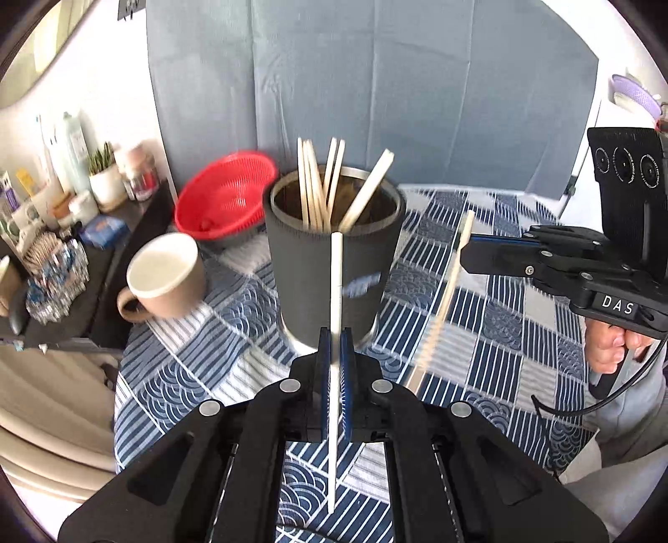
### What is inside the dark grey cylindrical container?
Pale wooden sticks

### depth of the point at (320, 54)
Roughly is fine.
30cm.

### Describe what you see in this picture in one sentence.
Black gripper jaws hold a pale wooden stick over a table with a blue and white patterned cloth, where a dark container of similar sticks, a red basket and a mug stand, while a hand holds another black gripper device on the right.

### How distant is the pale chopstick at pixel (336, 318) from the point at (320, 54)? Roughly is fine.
It comes to 41cm.

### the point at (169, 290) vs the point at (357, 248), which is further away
The point at (169, 290) is deeper.

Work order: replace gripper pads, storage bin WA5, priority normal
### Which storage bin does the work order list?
WA5

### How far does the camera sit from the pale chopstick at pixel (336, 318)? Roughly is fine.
Close to 12cm.

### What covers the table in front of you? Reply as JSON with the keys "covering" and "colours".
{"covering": "patterned cloth", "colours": ["blue", "white"]}

